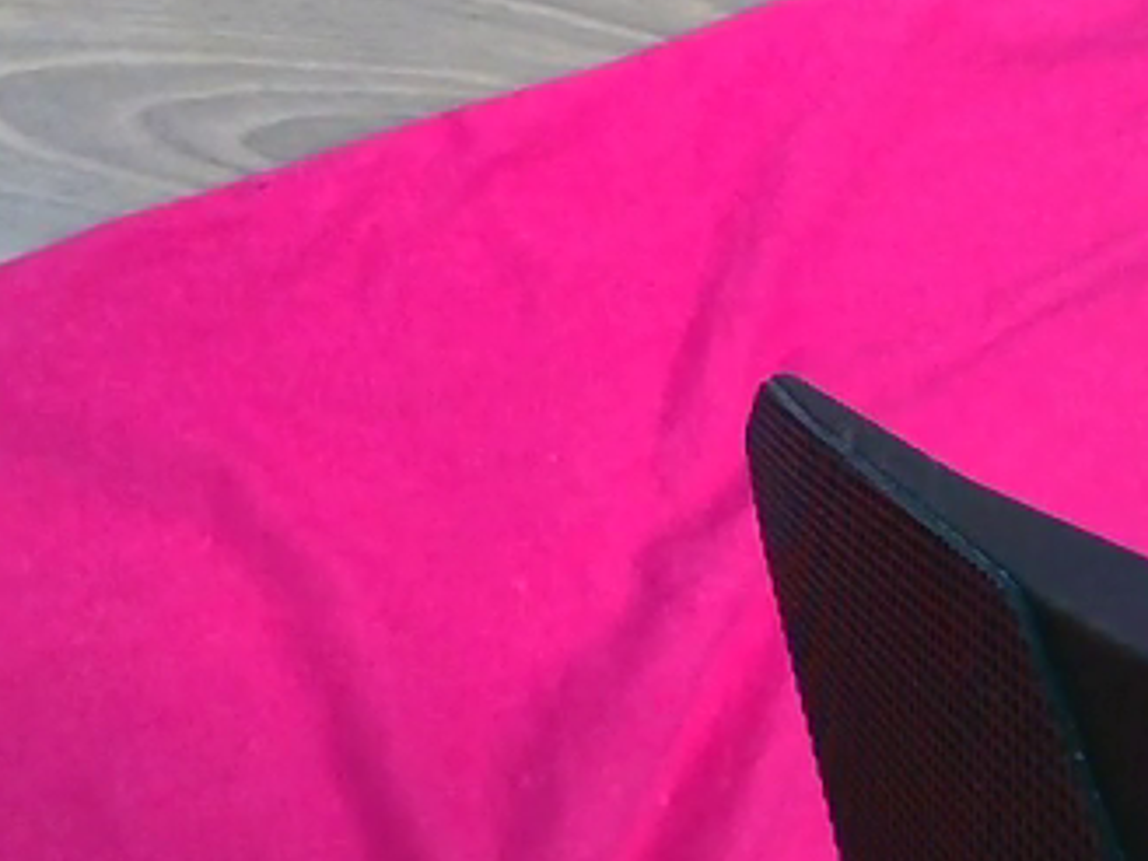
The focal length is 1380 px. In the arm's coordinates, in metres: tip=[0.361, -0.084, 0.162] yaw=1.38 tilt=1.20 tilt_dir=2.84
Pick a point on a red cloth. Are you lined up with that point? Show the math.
Red cloth: pixel (358, 722)
Going straight down, the gripper lands at: (193, 540)
Offset right in the picture ≈ 0.035 m
Offset up in the picture ≈ -0.036 m
Picture right, in the arm's axes = (cos(yaw), sin(yaw)) = (cos(1.38), sin(1.38)) = (0.190, 0.982)
Picture up, in the arm's axes = (-sin(yaw), cos(yaw)) = (-0.982, 0.190)
Move = offset right * picture right + offset up * picture up = 0.035 * (0.190, 0.982) + (-0.036) * (-0.982, 0.190) = (0.042, 0.028) m
New position = tip + move = (0.361, -0.084) + (0.042, 0.028) = (0.403, -0.056) m
Length of the move = sqrt(0.042^2 + 0.028^2) = 0.050 m
Lined up (within 0.02 m)? 0.050 >= 0.02, so no
